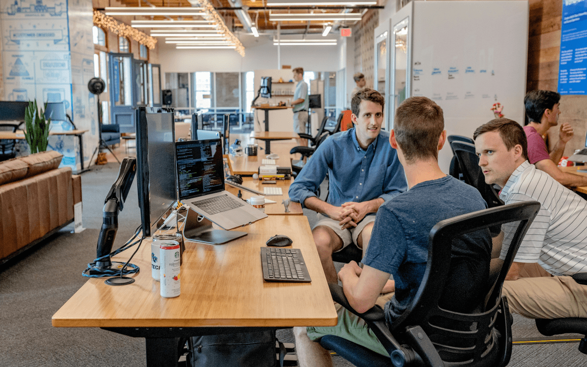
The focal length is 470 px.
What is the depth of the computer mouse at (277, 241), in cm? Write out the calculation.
Endpoints: (266, 241), (292, 241)
Real span ≈ 10.2 cm
Span in pixels = 292 − 266 = 26 px
Distance from the camera = focal length × real span / span in pixels = 470 × 10.2 / 26 = 184.4 cm
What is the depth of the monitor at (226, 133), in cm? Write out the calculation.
Endpoints: (226, 113), (225, 154)
Real span ≈ 35.1 cm
Span in pixels = √((226 − 225)² + (154 − 113)²) = 41 px
Distance from the camera = focal length × real span / span in pixels = 470 × 35.1 / 41 = 402.4 cm
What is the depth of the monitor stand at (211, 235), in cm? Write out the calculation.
Endpoints: (188, 209), (246, 234)
Real span ≈ 26.6 cm
Span in pixels = √((246 − 188)² + (234 − 209)²) = 63 px
Distance from the camera = focal length × real span / span in pixels = 470 × 26.6 / 63 = 198.4 cm
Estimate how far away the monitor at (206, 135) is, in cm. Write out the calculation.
Endpoints: (196, 134), (220, 134)
Real span ≈ 16.2 cm
Span in pixels = 220 − 196 = 24 px
Distance from the camera = focal length × real span / span in pixels = 470 × 16.2 / 24 = 317.2 cm
